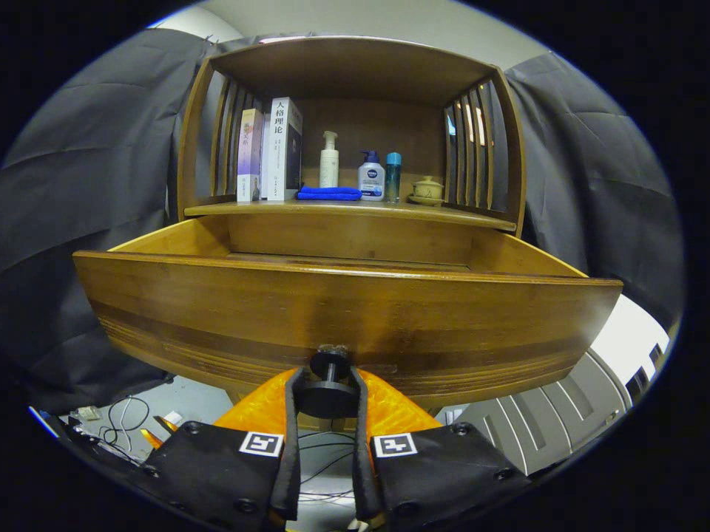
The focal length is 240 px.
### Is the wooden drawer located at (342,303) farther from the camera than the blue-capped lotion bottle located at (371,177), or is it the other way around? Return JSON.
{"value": "blue-capped lotion bottle"}

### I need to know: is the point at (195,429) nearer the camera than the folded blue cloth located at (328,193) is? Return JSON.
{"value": true}

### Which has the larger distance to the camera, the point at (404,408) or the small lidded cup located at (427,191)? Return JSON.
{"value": "small lidded cup located at (427,191)"}

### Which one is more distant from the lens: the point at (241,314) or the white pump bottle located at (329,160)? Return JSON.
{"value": "white pump bottle located at (329,160)"}

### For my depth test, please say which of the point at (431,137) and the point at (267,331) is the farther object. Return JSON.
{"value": "point at (431,137)"}

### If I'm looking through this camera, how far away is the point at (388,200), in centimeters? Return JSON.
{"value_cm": 56.8}

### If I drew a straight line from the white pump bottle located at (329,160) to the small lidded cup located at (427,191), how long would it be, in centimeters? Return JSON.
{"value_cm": 24.7}

